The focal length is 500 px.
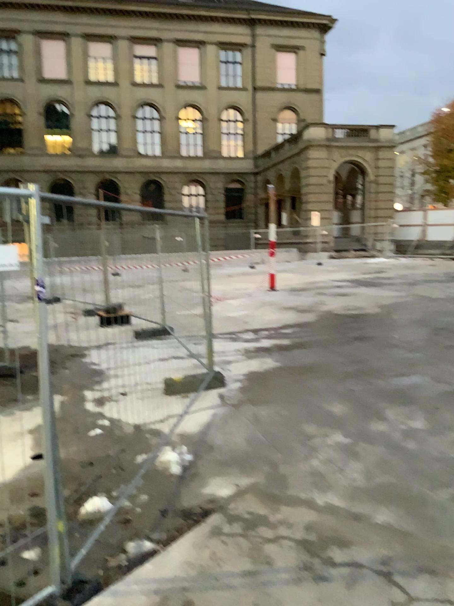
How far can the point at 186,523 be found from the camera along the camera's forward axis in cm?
308

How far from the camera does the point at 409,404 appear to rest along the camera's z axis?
489 cm

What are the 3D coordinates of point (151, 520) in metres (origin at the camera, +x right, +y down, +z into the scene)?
(-0.46, 1.40, 3.13)

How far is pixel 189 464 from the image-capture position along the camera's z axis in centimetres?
396

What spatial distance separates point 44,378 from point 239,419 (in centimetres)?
285

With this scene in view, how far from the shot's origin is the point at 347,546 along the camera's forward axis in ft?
8.96

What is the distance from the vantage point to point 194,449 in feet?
13.8

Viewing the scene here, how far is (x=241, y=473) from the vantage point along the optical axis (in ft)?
12.3

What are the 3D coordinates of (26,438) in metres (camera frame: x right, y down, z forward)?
(-1.88, 1.33, 4.72)

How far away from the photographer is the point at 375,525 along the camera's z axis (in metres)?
2.94

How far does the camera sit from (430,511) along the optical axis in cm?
309

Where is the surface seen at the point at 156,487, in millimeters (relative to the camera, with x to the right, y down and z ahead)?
(-501, 1370, 3602)

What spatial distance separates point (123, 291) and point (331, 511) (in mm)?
1885

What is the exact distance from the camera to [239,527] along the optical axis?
2982 mm
